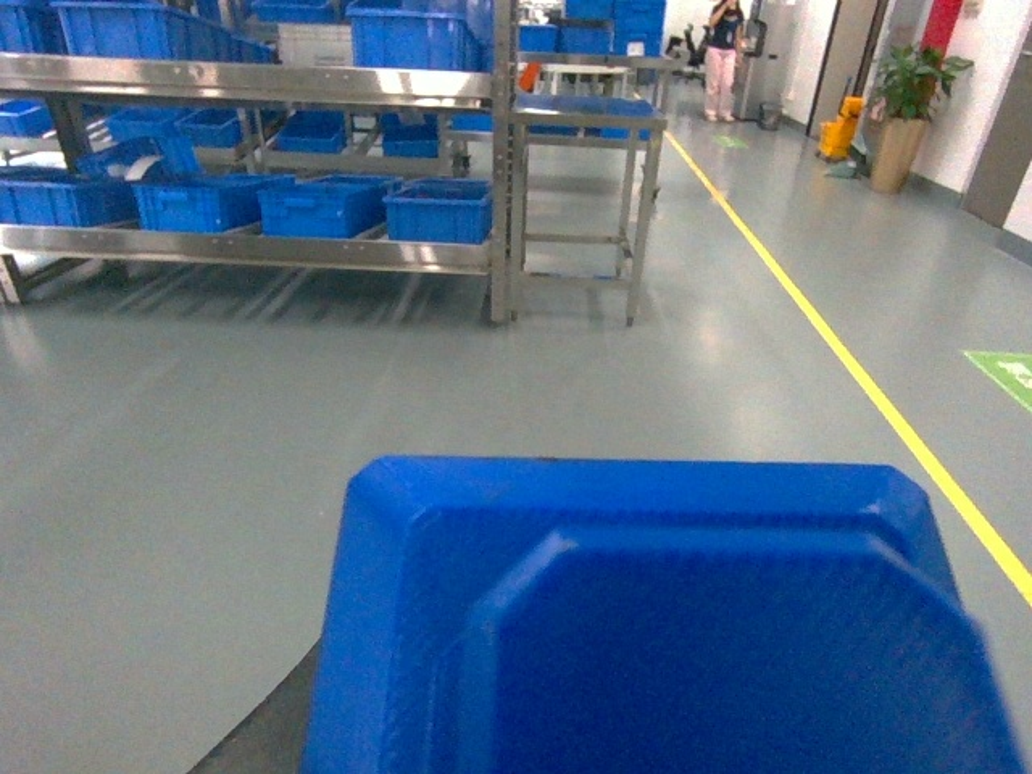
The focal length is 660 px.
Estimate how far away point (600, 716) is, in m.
0.06
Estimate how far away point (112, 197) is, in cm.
238.7
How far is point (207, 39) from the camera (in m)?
2.19
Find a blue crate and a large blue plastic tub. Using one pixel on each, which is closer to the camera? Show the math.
Blue crate: at (424, 221), depth ≈ 225.9 cm
Large blue plastic tub: at (395, 33), depth ≈ 194.1 cm
Compare the depths: 194.1 < 225.9
Closer to the camera: large blue plastic tub
